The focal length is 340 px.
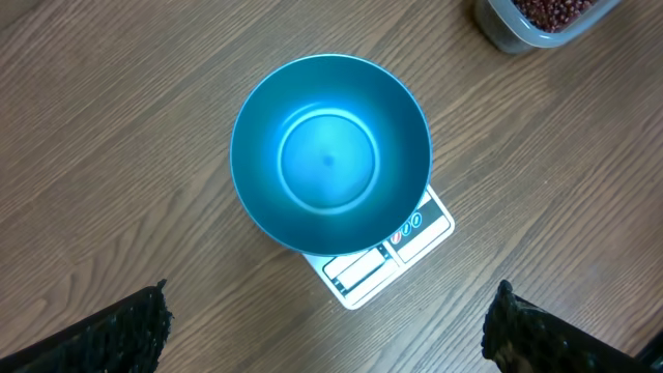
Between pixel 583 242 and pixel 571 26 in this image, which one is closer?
pixel 571 26

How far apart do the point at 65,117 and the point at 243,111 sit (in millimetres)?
238

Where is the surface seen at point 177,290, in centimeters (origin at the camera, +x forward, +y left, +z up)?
(36.6, 17.0, -11.3)

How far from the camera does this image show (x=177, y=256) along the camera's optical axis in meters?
0.367

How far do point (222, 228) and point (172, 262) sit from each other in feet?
0.214

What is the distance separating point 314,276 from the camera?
375mm

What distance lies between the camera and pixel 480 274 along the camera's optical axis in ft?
1.271

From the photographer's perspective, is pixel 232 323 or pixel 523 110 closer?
pixel 232 323

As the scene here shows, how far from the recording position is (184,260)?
1.206 ft

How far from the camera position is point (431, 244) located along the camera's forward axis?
0.370m

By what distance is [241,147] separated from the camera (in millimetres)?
285

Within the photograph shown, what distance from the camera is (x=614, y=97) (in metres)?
0.401

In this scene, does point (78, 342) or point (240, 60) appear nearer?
point (78, 342)

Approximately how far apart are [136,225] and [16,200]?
13.0 cm

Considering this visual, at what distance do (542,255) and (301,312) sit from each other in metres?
0.287

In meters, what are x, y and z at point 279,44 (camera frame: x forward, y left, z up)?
(0.379, 0.060, 0.161)

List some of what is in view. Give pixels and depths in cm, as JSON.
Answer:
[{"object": "scale", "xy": [362, 275], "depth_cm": 36.2}, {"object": "bowl", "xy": [330, 155], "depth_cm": 34.3}]

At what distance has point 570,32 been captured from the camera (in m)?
0.323
